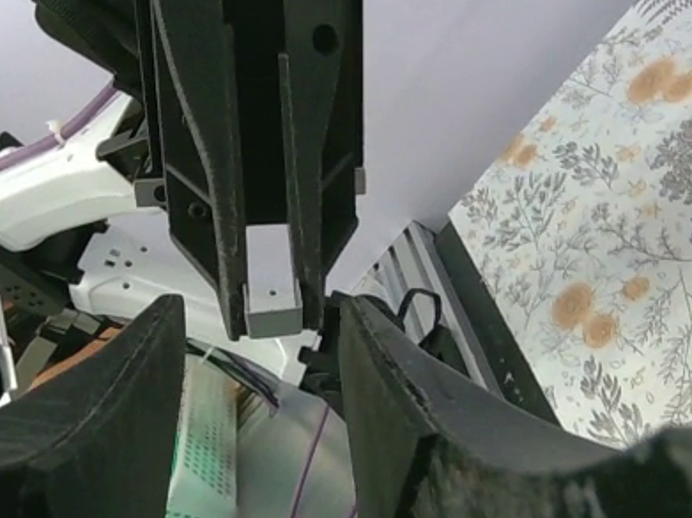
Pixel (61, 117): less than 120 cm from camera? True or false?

True.

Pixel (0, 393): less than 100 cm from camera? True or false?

True.

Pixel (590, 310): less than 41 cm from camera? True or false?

False.

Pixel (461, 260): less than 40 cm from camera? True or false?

False.

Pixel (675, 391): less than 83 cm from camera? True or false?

True.

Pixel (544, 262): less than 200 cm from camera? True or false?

True.

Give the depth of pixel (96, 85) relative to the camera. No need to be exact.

Roughly 72 cm.

